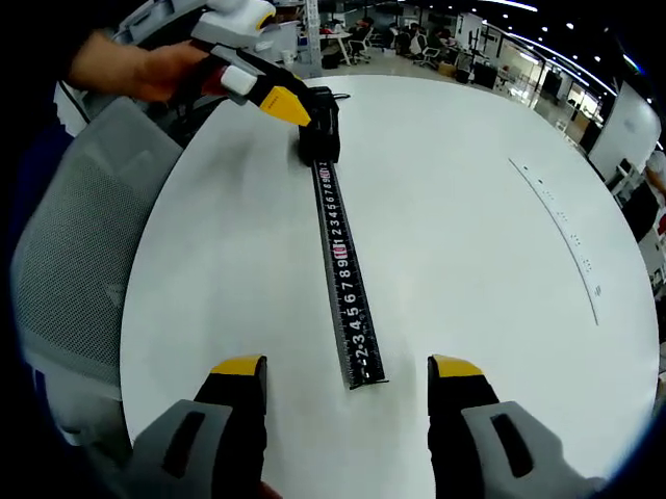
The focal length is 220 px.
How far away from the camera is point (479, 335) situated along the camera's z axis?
147mm

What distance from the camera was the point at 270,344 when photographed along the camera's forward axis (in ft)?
0.498

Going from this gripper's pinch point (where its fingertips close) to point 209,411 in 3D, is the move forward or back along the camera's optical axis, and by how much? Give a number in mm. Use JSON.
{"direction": "back", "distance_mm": 75}

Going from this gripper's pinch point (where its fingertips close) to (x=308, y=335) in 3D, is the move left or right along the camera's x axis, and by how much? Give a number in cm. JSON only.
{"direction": "left", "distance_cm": 2.8}

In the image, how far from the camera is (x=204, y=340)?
0.151 m

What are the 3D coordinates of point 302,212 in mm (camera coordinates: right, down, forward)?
(-39, -42, 213)

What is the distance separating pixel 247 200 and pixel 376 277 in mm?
163

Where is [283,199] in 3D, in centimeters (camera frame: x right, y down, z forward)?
(-6.1, -6.0, 22.3)

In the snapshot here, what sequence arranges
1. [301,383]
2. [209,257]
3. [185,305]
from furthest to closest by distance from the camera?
[209,257] → [185,305] → [301,383]

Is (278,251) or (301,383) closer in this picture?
(301,383)

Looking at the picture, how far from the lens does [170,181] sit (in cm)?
26.6

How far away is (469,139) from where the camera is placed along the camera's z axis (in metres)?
0.291

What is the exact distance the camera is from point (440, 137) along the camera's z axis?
28.7cm

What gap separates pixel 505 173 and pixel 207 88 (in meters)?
0.411

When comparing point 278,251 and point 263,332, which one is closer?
point 263,332

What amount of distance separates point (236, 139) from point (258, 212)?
195 mm

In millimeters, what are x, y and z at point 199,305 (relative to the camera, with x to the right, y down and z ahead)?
(-129, 45, 167)

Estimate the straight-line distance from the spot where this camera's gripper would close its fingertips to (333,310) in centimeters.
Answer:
4.2

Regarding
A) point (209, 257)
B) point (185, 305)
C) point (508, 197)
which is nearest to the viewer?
point (185, 305)

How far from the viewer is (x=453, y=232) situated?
197 millimetres

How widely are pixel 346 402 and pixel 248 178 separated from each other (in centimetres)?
25.9

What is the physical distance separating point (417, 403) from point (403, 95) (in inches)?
21.29

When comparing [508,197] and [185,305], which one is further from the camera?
[508,197]

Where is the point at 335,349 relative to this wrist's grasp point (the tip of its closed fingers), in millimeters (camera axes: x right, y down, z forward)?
(-8, 6, 24)

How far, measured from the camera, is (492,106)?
0.417 m

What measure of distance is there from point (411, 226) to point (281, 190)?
0.466ft

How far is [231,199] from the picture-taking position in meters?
0.229
